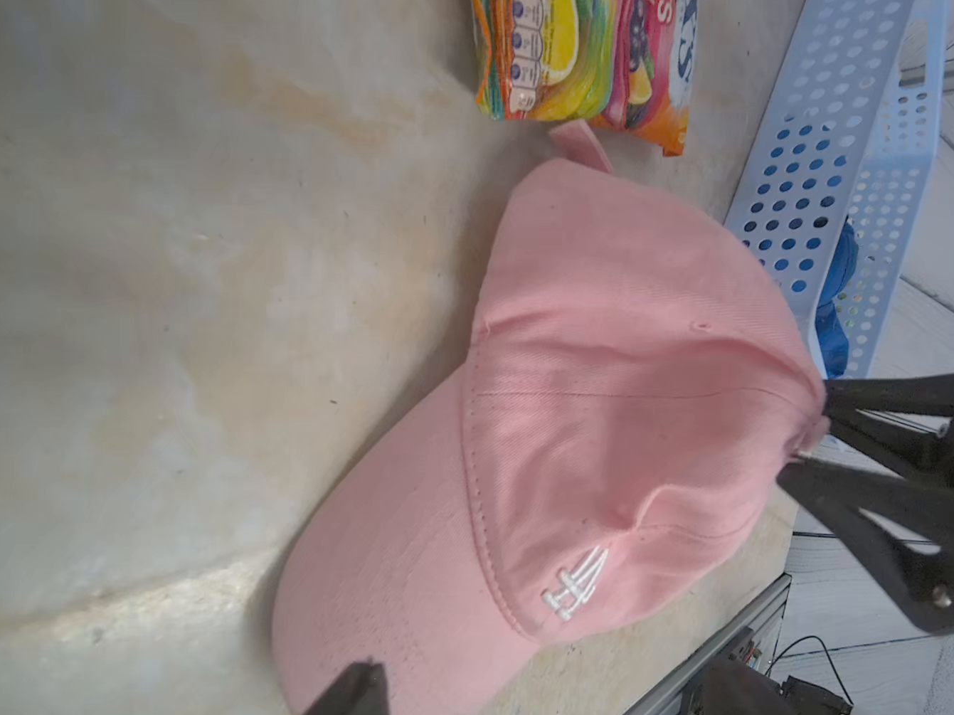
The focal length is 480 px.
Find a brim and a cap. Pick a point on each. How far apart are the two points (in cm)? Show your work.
Brim: pixel (385, 595), depth ≈ 16.8 cm
Cap: pixel (575, 474), depth ≈ 18.1 cm
Offset in the image plane ≈ 7.8 cm
Depth offset = 18.1 − 16.8 = 1.3 cm
Total distance = √(offset in the image plane² + depth offset²) = √(7.8² + 1.3²) = 7.9 cm
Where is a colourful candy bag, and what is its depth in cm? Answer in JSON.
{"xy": [585, 23], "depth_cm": 17.5}
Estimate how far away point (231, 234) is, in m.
0.132
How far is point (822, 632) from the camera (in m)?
0.757
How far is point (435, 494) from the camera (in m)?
0.174
